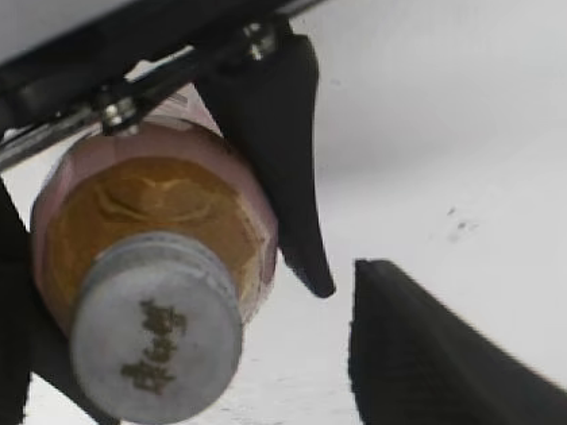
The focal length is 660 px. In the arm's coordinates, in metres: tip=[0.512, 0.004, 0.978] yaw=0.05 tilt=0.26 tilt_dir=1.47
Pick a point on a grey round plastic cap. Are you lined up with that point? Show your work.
Grey round plastic cap: at (154, 344)
Going straight down, the gripper lands at: (195, 315)
Gap right in the image ≈ -0.008 m
Gap up in the image ≈ 0.002 m
Image right, in the arm's axes = (cos(yaw), sin(yaw)) = (cos(0.05), sin(0.05)) = (0.999, 0.050)
Image up, in the arm's axes = (-sin(yaw), cos(yaw)) = (-0.050, 0.999)
Move = gap right · image right + gap up · image up = -0.008 · (0.999, 0.050) + 0.002 · (-0.050, 0.999) = (-0.008, 0.002) m
New position = tip + move = (0.512, 0.004) + (-0.008, 0.002) = (0.504, 0.006) m
Distance to move = √((-0.008)² + 0.002²) = 0.008 m
Lined up (within 0.02 m)? 0.008 < 0.02, so yes
